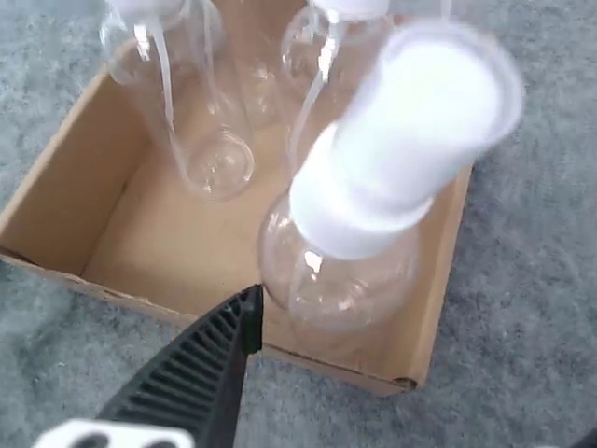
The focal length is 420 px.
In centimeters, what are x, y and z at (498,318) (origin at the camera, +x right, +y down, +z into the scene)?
(8.6, 4.2, 19.0)

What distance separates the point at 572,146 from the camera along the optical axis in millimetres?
230

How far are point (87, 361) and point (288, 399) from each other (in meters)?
0.090

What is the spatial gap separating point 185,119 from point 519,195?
183 mm

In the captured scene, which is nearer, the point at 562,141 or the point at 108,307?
the point at 108,307

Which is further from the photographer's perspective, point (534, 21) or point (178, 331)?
point (534, 21)

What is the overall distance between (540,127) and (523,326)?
0.115 m

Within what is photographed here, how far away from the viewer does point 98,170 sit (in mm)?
197

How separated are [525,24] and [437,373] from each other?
9.04 inches

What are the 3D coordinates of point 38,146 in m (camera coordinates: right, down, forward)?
(-0.150, -0.044, 0.236)

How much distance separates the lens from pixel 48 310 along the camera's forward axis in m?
0.195

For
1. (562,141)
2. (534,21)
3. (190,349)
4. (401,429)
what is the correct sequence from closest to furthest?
(190,349) → (401,429) → (562,141) → (534,21)

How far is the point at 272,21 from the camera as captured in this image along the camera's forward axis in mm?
235

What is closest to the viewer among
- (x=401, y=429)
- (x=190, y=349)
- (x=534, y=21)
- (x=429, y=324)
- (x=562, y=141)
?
(x=190, y=349)

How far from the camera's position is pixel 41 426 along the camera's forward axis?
0.569 feet

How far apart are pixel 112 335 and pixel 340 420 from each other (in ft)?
0.349

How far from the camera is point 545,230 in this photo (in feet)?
0.684

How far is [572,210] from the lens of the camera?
21.3 centimetres

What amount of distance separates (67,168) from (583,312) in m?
0.235

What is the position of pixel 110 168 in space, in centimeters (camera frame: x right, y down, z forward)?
(-9.5, -2.7, 20.4)

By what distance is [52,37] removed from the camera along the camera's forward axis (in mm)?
276

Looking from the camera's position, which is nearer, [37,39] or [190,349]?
[190,349]

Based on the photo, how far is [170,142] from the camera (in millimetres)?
228
